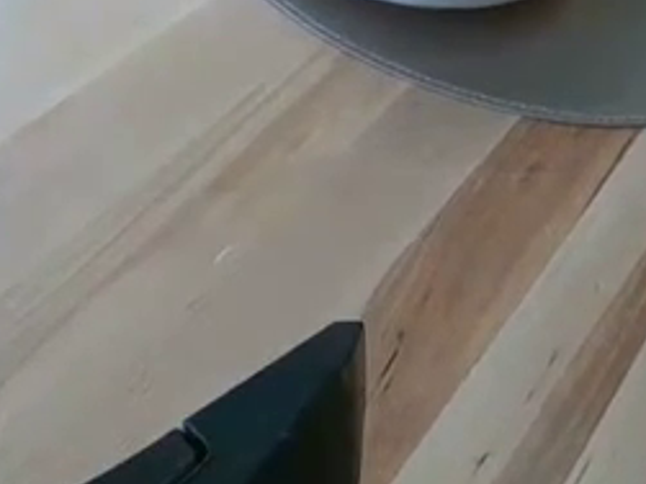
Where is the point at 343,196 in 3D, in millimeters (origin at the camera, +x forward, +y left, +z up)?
(312, -9, 17)

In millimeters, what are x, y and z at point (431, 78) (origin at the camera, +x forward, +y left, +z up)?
(348, -46, 69)

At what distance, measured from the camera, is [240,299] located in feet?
0.944

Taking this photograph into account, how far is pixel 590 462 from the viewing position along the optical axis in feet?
0.856

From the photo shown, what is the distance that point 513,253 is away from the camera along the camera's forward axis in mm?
303

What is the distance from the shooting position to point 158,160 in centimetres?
31.7

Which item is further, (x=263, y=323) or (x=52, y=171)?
(x=52, y=171)

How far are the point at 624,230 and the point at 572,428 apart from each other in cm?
8.7

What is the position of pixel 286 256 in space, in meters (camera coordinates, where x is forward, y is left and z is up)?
(0.298, 0.011, -0.005)

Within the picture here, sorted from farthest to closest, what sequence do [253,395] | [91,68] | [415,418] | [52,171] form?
[91,68]
[52,171]
[415,418]
[253,395]

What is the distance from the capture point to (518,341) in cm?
28.3

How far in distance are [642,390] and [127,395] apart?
0.551 ft

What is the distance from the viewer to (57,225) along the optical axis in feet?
0.985

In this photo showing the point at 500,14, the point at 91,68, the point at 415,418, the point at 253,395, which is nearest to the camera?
the point at 253,395

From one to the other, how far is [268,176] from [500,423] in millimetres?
123

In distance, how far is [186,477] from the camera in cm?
6.7

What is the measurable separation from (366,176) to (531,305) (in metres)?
0.079

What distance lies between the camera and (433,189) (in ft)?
1.039

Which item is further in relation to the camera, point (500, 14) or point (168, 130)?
point (500, 14)

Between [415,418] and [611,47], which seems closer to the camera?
[415,418]

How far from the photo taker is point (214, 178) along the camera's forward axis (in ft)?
1.028

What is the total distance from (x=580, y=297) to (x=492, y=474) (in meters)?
0.075

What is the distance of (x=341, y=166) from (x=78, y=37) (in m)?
0.118
